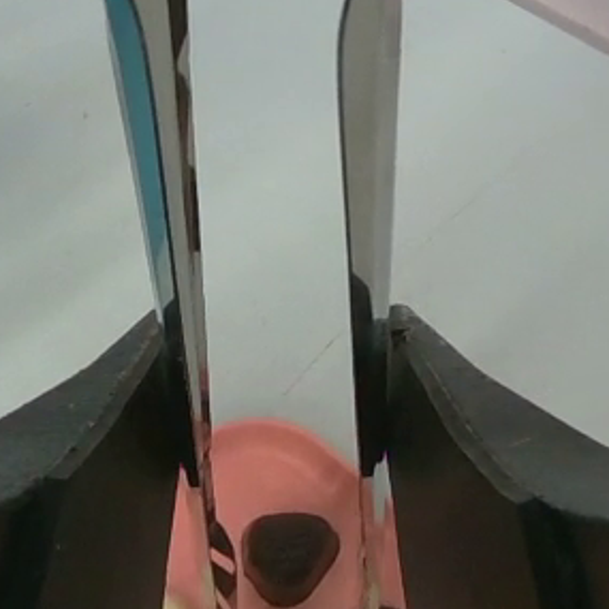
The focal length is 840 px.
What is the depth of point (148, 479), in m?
0.107
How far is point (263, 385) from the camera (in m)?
0.328
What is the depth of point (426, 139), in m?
0.420
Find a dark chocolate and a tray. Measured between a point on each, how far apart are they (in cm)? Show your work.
Dark chocolate: pixel (289, 552), depth ≈ 27.5 cm
Tray: pixel (274, 460), depth ≈ 30.6 cm
Gap in the image plane ≈ 2.3 cm
Depth gap = 30.6 − 27.5 = 3.1 cm
Total distance = √(gap in the image plane² + depth gap²) = √(2.3² + 3.1²) = 3.9 cm
